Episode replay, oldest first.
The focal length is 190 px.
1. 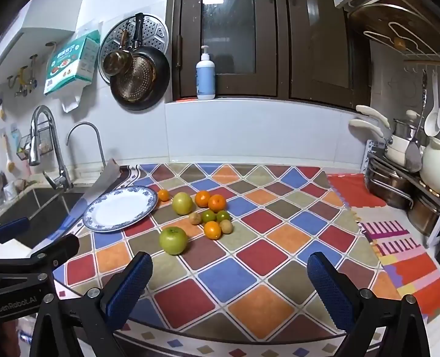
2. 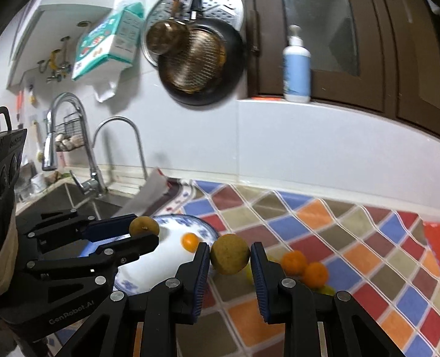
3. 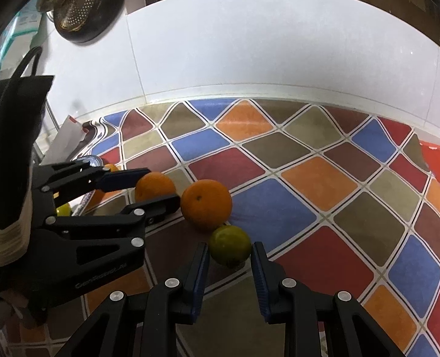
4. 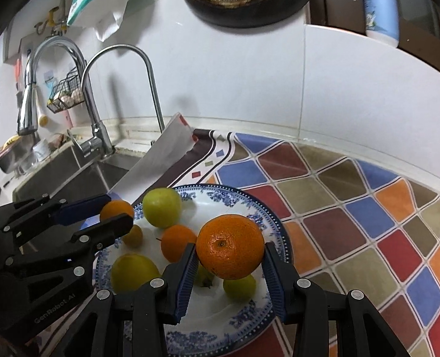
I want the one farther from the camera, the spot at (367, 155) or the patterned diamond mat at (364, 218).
The spot at (367, 155)

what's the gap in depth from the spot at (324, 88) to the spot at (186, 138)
Around 12.8 cm

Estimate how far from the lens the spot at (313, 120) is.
Around 27.8 cm

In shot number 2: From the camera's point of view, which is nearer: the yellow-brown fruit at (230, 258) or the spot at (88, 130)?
The yellow-brown fruit at (230, 258)

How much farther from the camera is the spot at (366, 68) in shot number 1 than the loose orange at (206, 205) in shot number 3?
33.9 cm

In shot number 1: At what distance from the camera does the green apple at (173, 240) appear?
Around 29.6 cm

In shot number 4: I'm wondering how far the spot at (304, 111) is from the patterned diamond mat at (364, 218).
Around 19.3 cm

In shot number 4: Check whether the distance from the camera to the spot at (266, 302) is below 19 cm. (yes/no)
Yes

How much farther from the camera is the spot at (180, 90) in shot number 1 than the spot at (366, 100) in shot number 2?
28.4 cm

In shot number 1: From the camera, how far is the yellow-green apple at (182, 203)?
Around 41.3 cm

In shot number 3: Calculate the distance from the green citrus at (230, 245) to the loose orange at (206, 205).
Around 4.0 cm

